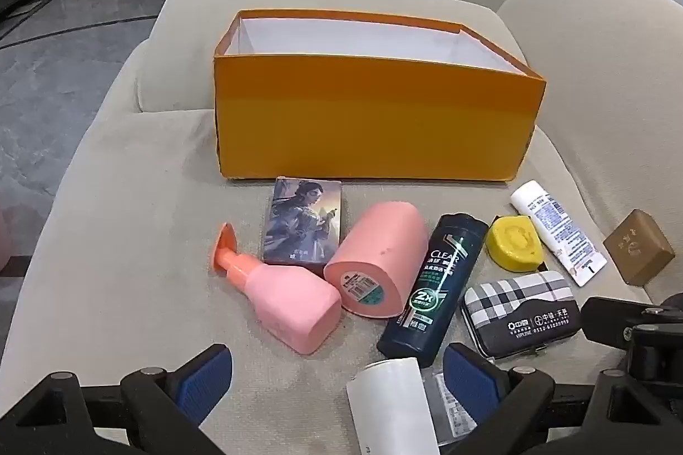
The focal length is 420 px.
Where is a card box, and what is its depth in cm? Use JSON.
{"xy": [305, 222], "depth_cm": 30.8}
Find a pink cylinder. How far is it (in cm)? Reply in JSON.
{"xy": [374, 264], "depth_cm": 24.8}
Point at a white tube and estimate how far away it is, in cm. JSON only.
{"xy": [558, 233], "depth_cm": 34.1}
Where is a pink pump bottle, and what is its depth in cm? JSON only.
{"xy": [280, 296], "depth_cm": 25.4}
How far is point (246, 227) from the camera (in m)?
0.33
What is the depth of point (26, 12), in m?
1.92
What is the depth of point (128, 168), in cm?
36.7
